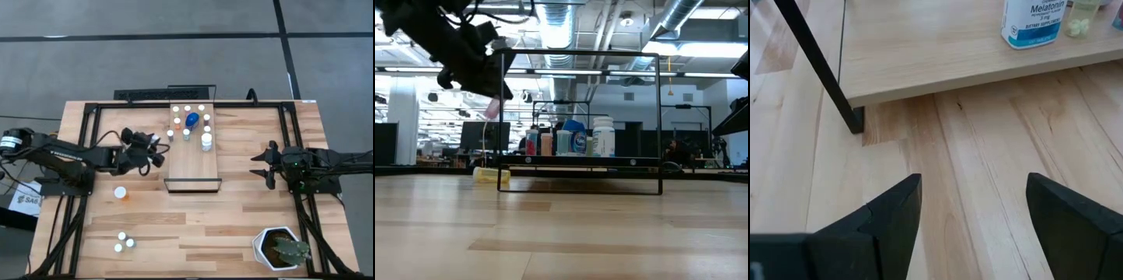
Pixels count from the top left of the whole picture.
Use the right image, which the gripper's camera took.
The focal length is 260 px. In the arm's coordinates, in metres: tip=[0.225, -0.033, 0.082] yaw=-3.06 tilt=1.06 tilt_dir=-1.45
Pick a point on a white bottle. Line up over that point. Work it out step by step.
White bottle: pixel (1033, 22)
Where the gripper would land: (977, 252)
Error right in the picture ≈ 0.056 m
Error up in the picture ≈ 0.165 m
Picture right, in the arm's axes = (cos(yaw), sin(yaw)) = (cos(-3.06), sin(-3.06)) = (-0.997, -0.082)
Picture up, in the arm's axes = (-sin(yaw), cos(yaw)) = (0.082, -0.997)
Move = error right × picture right + error up × picture up = 0.056 × (-0.997, -0.082) + 0.165 × (0.082, -0.997) = (-0.042, -0.169) m
Target = tip + move = (0.225, -0.033) + (-0.042, -0.169) = (0.183, -0.202) m
Length of the move = √((-0.042)² + (-0.169)²) = 0.174 m
Already lined up (within 0.02 m)? 0.174 ≥ 0.02, so no
